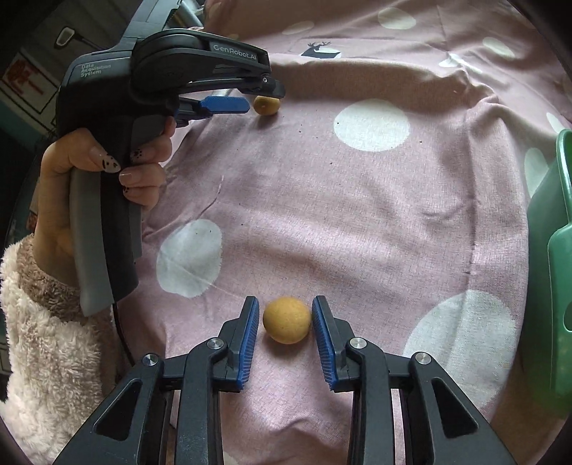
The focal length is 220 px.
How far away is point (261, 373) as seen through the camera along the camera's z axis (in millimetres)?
107

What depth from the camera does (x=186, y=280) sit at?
0.536ft

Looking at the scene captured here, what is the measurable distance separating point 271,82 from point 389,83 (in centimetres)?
11.3

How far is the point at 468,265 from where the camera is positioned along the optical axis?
0.10 m

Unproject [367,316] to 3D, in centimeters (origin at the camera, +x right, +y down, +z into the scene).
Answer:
(4.7, 4.1, 11.7)

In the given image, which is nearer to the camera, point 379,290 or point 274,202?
point 379,290

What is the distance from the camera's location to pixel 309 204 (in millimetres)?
154

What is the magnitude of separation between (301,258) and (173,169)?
0.15m

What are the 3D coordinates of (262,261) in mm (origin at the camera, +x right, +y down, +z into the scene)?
(-15, 11, 149)

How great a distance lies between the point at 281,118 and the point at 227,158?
0.223ft

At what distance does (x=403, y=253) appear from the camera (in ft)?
0.40

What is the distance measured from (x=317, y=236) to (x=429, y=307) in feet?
0.28

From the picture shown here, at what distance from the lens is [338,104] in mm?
181

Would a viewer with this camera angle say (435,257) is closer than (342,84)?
Yes

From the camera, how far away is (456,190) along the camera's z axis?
0.373 feet

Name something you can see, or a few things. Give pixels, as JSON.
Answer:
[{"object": "fluffy sleeve", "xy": [47, 322]}]

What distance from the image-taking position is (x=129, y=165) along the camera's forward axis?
0.09 meters

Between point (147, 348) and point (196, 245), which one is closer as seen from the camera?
point (147, 348)
